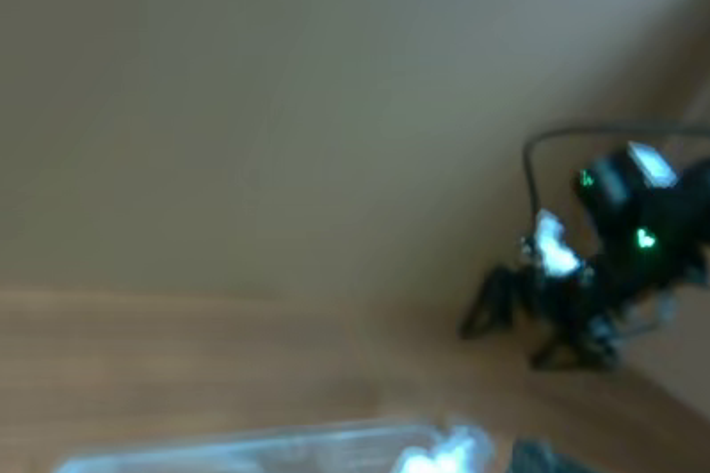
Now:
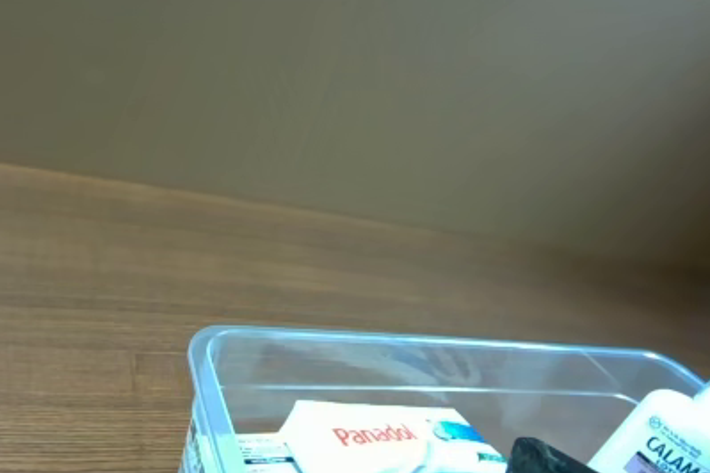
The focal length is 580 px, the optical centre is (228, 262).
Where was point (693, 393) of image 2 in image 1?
[444, 454]
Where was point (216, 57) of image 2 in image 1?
[92, 183]
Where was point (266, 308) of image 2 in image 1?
[142, 403]
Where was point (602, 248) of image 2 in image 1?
[443, 298]
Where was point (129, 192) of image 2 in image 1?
[24, 300]
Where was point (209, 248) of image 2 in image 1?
[95, 349]
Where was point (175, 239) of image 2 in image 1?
[65, 344]
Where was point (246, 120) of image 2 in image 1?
[124, 229]
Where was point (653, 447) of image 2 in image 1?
out of view
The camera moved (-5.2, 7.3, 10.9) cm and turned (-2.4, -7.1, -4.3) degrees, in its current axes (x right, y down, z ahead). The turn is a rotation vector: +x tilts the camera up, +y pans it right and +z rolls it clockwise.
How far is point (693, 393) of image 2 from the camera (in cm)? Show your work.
Match in image 1: (444, 454)
Lens distortion: too large to triangulate
Depth ≈ 33.1 cm
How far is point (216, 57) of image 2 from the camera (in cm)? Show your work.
Match in image 1: (92, 183)
Lens distortion: small
Corrected for the turn = (92, 183) rotated by (2.4, 7.1, 4.3) degrees = (172, 153)
Parallax in y = 153 - 57 = 96 px
Pixels from centre = 153 - 262 = -109 px
Depth = (focal length × move down - pixels from centre × move ahead) / parallax = (580 × 7.3 - (-109) × 10.9) / 96 = (4234 - (-1188.1)) / 96 = 5422.1 / 96 = 56.5 cm
